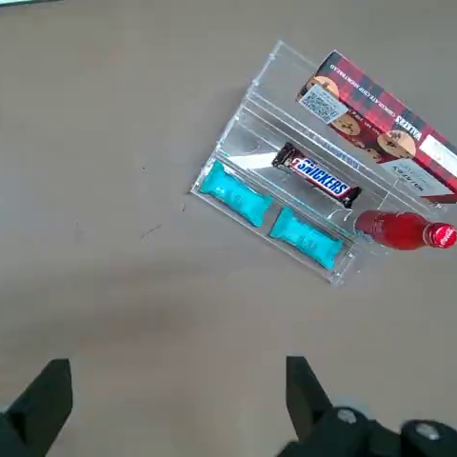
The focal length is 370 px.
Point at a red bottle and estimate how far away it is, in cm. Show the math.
Location: (398, 230)
Edges: (405, 250), (407, 213)
Size in pixels = sqrt((407 - 405)**2 + (250 - 213)**2) = 37 px
Actual size ~ 4.7 cm
Distance from the camera = focal length * actual size / size in pixels = 370 * 4.7 / 37 = 47.0 cm
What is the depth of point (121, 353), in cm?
67.7
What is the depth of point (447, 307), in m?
0.68
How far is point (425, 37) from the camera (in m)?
0.64
